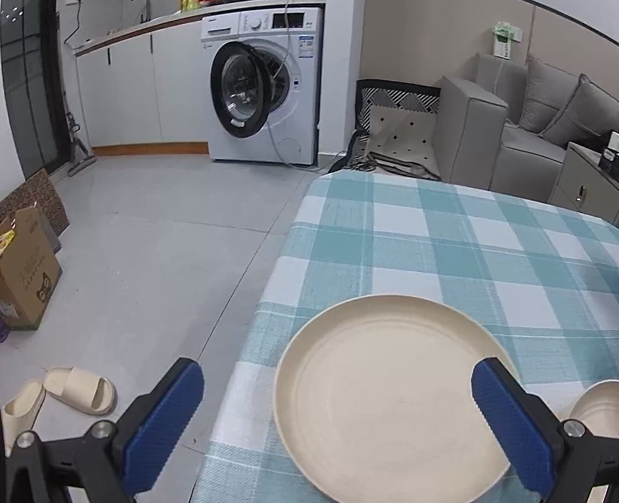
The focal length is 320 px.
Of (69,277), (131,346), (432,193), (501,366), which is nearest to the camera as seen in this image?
(501,366)

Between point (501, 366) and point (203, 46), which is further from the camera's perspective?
point (203, 46)

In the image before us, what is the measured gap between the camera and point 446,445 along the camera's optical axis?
0.636 ft

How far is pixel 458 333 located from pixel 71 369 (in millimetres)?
879

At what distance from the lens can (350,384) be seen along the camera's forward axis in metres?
0.240

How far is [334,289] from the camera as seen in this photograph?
333 mm

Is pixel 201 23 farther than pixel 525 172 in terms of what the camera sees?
Yes

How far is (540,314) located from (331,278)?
25.0 centimetres

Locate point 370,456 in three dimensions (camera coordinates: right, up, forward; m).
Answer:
(0.041, -0.147, 0.193)

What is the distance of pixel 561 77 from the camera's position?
1.165 m

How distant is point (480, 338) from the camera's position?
248mm

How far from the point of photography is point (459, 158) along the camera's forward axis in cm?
123.8

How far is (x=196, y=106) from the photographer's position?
167.6 centimetres

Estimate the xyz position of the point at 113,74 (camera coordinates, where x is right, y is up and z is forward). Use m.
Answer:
(-1.349, 1.194, 1.619)

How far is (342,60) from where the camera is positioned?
4.338 ft

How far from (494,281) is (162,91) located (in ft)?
6.608

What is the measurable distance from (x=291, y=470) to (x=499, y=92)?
2030mm

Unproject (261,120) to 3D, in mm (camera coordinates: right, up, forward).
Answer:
(-222, 583, 1342)

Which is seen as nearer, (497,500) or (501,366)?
(501,366)

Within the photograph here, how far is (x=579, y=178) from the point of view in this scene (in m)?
0.809

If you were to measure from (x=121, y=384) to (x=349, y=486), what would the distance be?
0.767m

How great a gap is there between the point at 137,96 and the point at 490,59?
2.175 meters

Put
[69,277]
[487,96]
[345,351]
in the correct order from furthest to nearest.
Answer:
[487,96]
[69,277]
[345,351]
